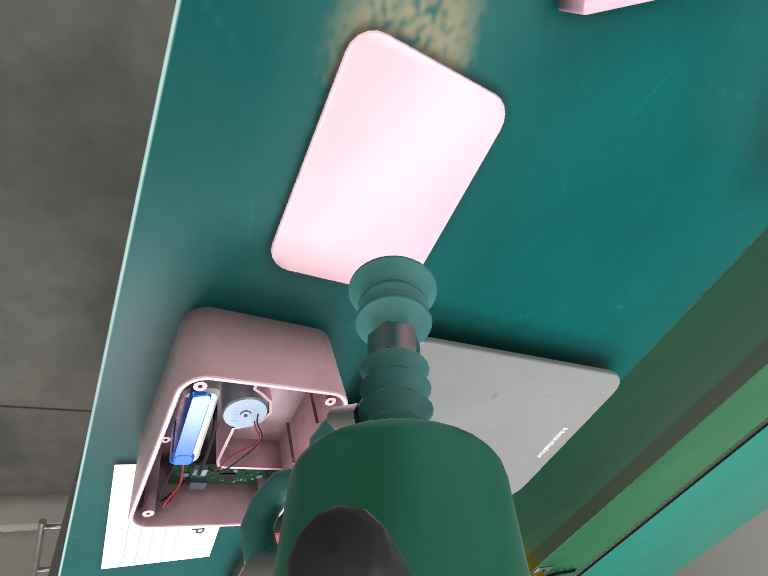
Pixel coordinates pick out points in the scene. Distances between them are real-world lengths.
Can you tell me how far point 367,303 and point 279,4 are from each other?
122mm

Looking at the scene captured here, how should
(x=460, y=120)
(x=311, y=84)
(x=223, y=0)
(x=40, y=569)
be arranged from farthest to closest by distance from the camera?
(x=40, y=569), (x=460, y=120), (x=311, y=84), (x=223, y=0)

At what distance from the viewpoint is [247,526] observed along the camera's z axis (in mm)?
81

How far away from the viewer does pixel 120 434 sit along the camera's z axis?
258 millimetres

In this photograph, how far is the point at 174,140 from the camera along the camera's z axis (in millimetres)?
175

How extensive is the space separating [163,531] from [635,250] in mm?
389

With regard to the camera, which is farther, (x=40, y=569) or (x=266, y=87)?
(x=40, y=569)

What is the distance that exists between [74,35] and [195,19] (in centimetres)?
79.2

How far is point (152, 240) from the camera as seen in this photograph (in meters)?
0.196

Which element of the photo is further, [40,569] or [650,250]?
[40,569]

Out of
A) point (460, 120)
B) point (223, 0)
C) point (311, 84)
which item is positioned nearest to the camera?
point (223, 0)

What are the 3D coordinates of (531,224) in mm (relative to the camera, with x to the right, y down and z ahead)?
(85, -37, 255)

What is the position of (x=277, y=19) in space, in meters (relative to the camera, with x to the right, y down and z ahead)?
(-0.039, -0.098, 0.161)

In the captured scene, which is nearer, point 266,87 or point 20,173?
point 266,87

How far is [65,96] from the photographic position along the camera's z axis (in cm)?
77.1

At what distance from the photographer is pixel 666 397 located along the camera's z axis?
441 millimetres

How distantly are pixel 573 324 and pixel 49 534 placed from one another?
1600mm

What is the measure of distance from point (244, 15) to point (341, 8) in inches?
1.40

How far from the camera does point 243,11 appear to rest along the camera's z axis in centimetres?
15.7

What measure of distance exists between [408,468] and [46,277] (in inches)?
45.06

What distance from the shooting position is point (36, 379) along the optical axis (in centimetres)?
108.5

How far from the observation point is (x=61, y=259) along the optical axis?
0.933 m

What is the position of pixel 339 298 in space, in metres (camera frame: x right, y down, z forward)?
(-0.025, 0.006, 0.246)
